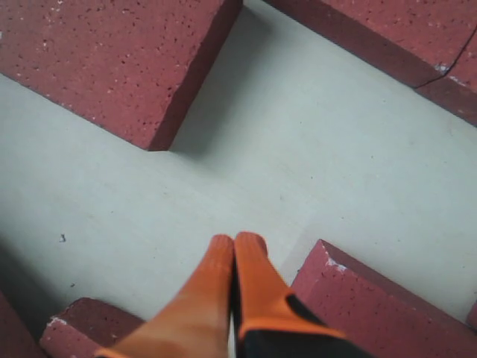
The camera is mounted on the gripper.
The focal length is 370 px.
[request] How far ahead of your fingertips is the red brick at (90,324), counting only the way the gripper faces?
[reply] 9.0 centimetres
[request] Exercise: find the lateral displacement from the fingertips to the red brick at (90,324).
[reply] left: 9.4 centimetres
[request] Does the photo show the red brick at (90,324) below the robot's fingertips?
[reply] yes
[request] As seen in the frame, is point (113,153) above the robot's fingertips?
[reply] yes
